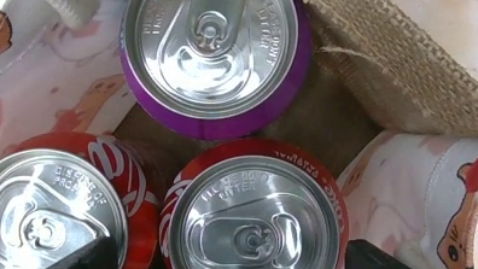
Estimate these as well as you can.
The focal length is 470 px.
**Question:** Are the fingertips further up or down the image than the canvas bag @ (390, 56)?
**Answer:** down

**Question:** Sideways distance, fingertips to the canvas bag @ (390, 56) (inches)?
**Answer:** right 1.7 in

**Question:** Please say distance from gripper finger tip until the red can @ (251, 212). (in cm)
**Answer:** 1.2 cm

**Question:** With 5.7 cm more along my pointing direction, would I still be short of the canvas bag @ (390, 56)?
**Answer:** no

